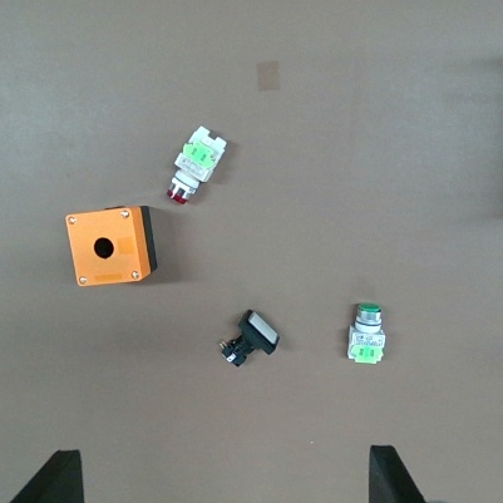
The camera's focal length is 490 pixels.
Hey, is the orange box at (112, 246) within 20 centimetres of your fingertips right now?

No.

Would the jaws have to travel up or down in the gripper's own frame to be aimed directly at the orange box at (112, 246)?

Up.

